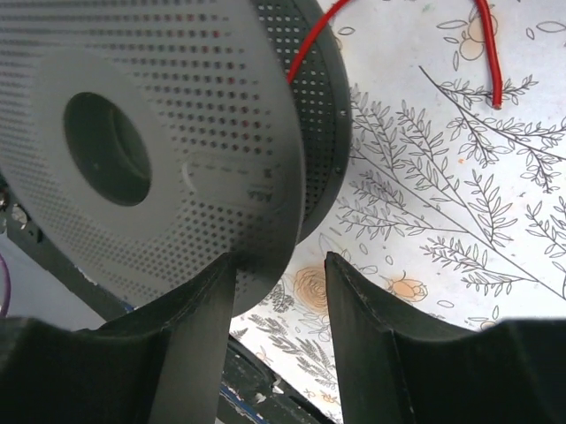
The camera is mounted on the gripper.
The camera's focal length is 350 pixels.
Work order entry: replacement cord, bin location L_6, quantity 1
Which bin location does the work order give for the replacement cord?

L_6

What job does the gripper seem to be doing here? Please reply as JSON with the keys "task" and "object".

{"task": "handling or reaching for an object", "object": "grey perforated disc-shaped item"}

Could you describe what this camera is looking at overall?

Two black gripper fingers reach in from the bottom edge over a white surface printed with dark leafy sprigs and tan round shapes. On the left, a large grey perforated disc with a round hole in its middle is tilted up close to the camera, with another dark perforated round piece behind it. A thin red cord-like strand curves across the top.

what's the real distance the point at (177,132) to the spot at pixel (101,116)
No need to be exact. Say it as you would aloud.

six centimetres

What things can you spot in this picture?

Grey perforated discs, red strand, patterned surface, black gripper fingers

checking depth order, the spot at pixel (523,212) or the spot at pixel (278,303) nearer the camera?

the spot at pixel (523,212)

